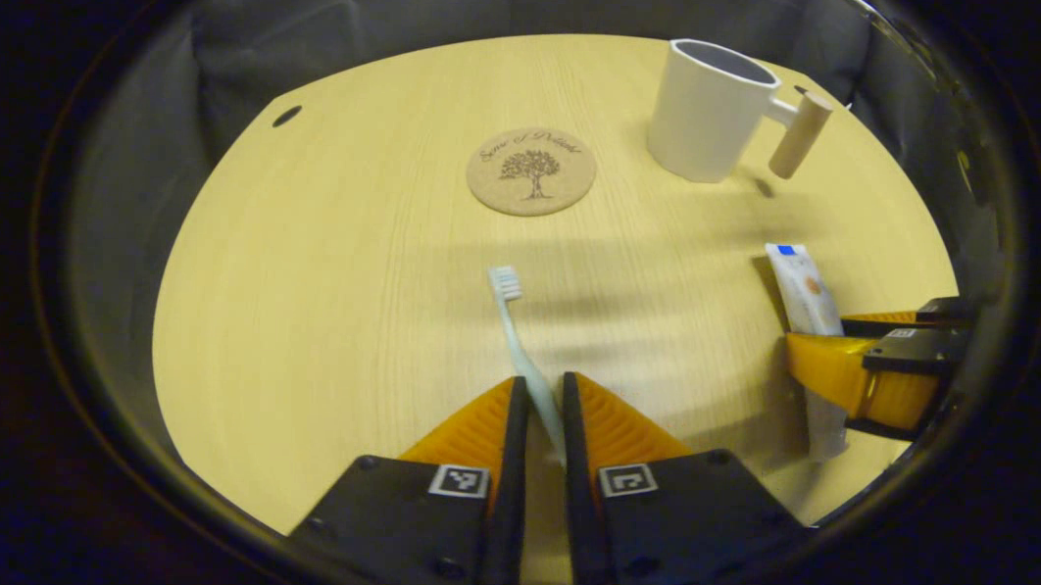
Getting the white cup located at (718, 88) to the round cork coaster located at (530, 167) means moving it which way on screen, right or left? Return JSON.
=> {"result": "left"}
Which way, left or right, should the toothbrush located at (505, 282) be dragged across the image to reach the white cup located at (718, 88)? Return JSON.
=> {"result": "right"}
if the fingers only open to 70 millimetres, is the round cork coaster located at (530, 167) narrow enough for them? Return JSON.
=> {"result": false}
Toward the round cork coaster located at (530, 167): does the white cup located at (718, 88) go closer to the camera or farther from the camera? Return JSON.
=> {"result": "farther"}
